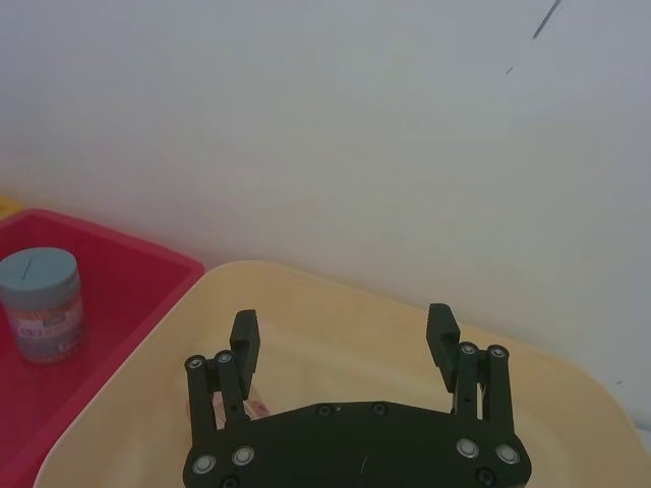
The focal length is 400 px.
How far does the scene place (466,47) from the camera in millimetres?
258

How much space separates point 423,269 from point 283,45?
212mm

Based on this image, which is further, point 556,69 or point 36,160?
point 36,160

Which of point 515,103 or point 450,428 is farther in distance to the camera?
point 515,103

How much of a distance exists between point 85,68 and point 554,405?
0.491 metres

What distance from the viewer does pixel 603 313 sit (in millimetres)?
342

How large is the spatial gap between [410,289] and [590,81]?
20.5cm

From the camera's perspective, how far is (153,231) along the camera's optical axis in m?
0.399

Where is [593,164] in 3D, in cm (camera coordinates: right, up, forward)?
(19.2, 5.7, 28.6)

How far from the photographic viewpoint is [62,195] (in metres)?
0.394

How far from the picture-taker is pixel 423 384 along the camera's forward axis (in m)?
0.367

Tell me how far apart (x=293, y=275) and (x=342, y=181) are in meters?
0.095

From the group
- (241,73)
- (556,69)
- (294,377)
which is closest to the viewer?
(556,69)

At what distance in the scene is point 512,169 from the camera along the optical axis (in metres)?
0.299

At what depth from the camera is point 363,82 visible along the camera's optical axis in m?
0.280

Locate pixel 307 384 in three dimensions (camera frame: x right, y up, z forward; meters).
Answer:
(-0.017, -0.124, 0.349)

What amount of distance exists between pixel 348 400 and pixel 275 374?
0.221ft

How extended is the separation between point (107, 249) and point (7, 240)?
0.077 metres

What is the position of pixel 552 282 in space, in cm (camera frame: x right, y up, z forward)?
(18.9, -3.2, 33.3)

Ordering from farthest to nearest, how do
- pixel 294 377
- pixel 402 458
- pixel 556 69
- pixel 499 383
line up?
1. pixel 294 377
2. pixel 556 69
3. pixel 499 383
4. pixel 402 458

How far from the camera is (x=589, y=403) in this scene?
32.6 cm

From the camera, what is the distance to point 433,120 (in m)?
0.287

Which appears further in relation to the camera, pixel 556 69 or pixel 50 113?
pixel 50 113
